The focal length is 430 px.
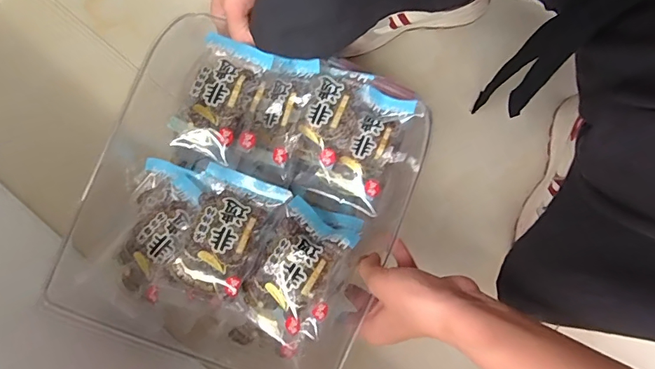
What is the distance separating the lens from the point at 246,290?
37.5 cm

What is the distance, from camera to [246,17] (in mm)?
395

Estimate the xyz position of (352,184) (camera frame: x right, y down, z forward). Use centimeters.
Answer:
(2.3, 0.0, 41.0)

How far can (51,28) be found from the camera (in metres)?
0.538

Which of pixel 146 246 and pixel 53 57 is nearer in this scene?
pixel 146 246

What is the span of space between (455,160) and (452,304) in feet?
0.951

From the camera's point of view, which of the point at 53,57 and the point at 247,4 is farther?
the point at 53,57

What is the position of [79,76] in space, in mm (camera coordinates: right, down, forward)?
(-306, -133, 538)

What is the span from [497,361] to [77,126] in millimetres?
513

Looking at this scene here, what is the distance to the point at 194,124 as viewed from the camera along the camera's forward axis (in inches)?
15.48

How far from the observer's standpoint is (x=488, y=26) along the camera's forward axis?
22.89 inches

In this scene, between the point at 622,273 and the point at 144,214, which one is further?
the point at 144,214

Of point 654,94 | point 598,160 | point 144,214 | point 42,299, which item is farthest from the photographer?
point 144,214

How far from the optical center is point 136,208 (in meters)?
0.416

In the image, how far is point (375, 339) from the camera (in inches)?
13.50

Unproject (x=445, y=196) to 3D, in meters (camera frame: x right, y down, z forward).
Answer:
(0.149, 0.015, 0.550)

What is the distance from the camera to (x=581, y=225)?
1.193 feet

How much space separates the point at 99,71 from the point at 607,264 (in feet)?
1.870

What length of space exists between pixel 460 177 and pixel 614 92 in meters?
0.261

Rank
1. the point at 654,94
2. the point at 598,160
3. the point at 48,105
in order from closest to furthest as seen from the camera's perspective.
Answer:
the point at 654,94
the point at 598,160
the point at 48,105

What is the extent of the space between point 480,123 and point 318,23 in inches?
11.42

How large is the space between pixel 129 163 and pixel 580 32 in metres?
0.419

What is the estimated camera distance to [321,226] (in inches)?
15.18
